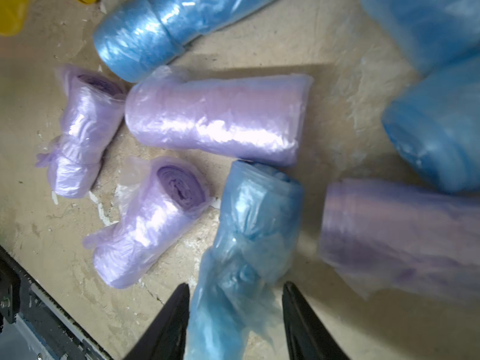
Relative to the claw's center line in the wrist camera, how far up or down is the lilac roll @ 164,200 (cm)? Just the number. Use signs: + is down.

-2.8

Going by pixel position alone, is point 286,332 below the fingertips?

yes

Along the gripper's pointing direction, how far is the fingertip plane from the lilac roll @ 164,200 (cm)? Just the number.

3.2

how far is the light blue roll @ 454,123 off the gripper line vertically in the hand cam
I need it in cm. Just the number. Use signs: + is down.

-7.5

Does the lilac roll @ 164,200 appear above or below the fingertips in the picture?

above

